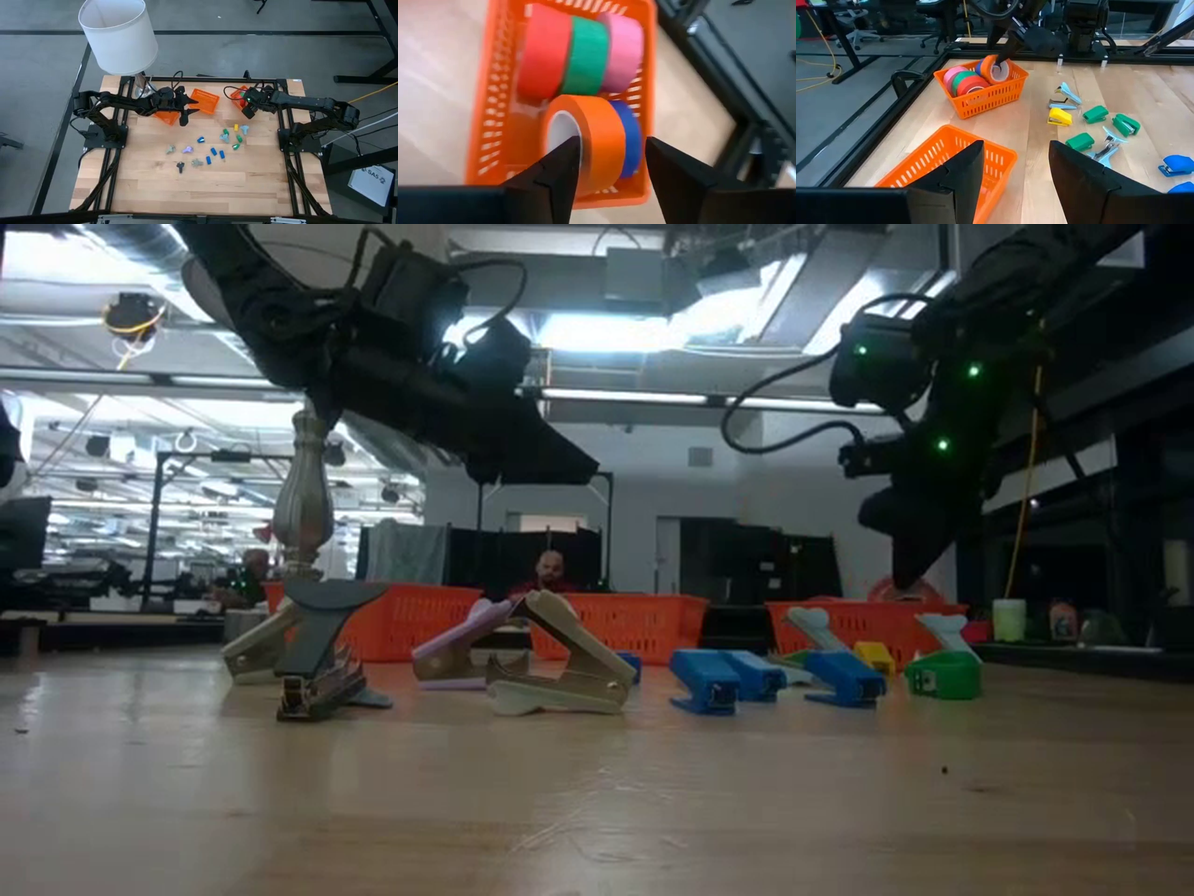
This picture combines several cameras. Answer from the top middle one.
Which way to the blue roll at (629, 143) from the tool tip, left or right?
right

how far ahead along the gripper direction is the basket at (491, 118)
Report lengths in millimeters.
~18 mm

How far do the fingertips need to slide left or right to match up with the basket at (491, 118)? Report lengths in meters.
0.075 m to the left

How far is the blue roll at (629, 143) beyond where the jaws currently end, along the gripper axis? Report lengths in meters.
~0.022 m

